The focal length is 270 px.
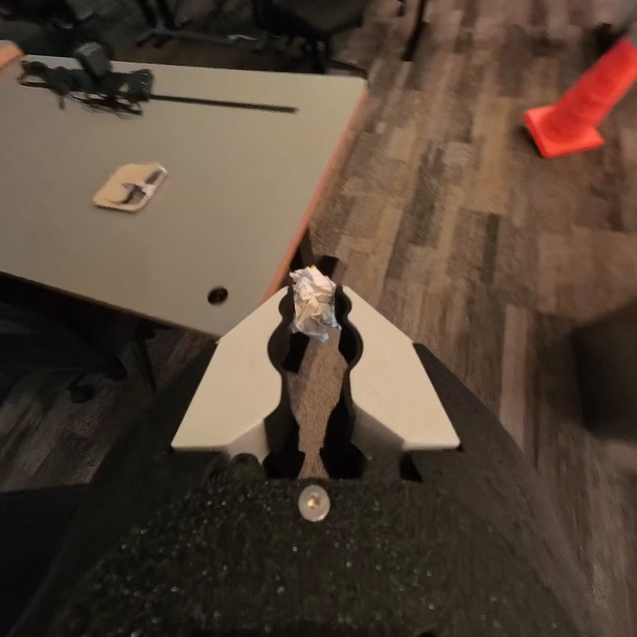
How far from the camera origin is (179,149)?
0.621 meters

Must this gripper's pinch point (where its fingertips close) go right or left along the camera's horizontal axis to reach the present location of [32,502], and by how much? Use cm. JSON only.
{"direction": "left", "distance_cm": 43.3}

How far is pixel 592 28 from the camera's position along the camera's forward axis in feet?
6.326

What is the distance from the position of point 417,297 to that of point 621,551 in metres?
0.939

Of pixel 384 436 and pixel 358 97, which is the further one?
pixel 358 97

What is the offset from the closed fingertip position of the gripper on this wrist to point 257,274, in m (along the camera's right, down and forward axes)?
(-0.101, -0.058, 0.297)

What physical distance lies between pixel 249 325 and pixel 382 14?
3500 mm

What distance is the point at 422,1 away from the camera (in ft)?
6.041

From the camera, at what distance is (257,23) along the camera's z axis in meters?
1.534

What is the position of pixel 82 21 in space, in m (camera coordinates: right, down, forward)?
(-2.492, -3.140, 2.825)

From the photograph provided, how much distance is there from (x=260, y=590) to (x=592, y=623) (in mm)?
51

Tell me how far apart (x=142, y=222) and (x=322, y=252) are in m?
0.854

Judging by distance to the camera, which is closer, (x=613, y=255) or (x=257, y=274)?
(x=257, y=274)

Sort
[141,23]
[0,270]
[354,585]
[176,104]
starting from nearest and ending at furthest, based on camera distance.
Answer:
[354,585], [0,270], [176,104], [141,23]

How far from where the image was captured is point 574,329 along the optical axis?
39.91 inches

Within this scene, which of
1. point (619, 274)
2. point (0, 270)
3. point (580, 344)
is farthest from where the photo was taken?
point (619, 274)

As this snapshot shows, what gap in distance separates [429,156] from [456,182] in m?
0.244

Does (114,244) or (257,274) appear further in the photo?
(114,244)

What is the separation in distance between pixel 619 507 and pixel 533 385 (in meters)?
0.378

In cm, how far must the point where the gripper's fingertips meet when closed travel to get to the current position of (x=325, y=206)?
138.9

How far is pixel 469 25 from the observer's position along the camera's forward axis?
82.74 inches

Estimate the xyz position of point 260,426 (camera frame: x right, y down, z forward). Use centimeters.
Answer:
(-1.5, 2.7, 6.8)

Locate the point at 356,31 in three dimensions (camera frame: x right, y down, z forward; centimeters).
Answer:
(31.9, -239.4, 222.8)

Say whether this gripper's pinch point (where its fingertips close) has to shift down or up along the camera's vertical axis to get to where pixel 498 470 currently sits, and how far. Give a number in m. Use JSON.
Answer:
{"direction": "down", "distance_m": 0.048}

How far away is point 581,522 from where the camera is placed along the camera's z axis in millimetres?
779

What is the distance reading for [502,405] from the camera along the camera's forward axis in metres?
0.932

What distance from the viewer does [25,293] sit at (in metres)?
0.515
